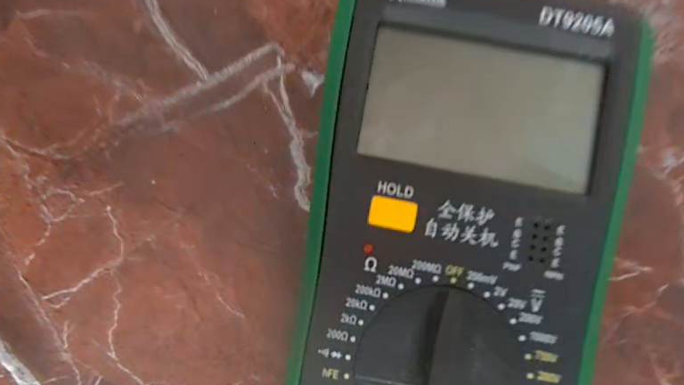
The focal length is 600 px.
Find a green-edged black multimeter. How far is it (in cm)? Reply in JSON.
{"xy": [484, 78], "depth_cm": 16.3}
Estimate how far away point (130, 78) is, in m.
0.19
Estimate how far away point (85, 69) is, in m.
0.19
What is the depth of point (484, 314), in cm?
15.8
